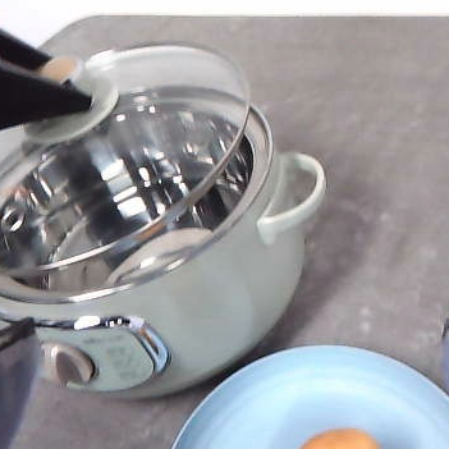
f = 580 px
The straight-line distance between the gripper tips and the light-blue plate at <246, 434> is 28.4 centimetres.
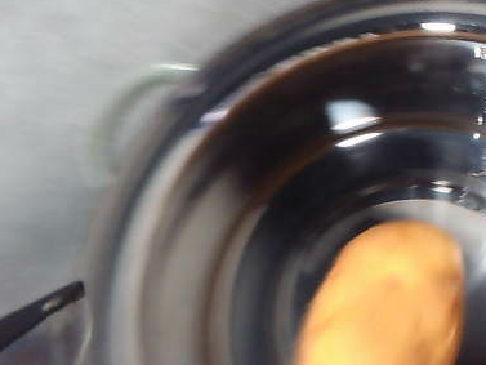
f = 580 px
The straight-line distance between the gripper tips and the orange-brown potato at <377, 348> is 9.1 centimetres.
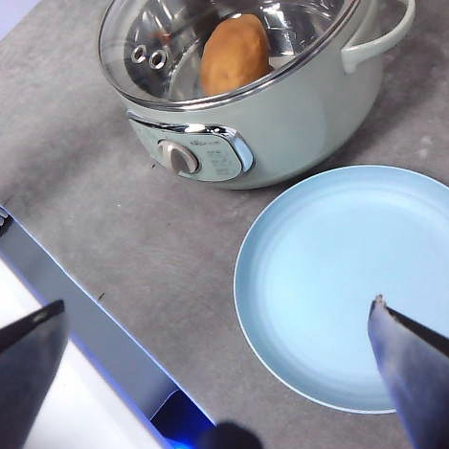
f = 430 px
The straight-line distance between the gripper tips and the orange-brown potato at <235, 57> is 29.9 centimetres.
